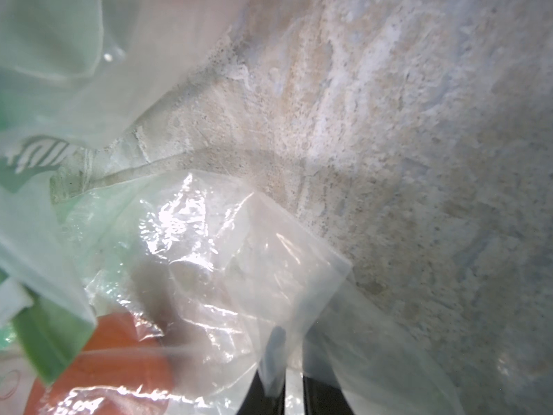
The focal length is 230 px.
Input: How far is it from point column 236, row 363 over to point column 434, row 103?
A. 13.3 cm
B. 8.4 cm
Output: A
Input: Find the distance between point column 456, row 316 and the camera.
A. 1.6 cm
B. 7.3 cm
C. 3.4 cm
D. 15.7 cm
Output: B
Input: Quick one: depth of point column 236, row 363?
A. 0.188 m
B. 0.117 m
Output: B
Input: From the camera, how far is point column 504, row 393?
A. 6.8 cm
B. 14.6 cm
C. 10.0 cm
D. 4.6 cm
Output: A
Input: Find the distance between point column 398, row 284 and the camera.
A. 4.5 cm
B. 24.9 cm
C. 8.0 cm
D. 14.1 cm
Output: C
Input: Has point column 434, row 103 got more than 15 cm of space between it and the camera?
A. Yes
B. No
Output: B
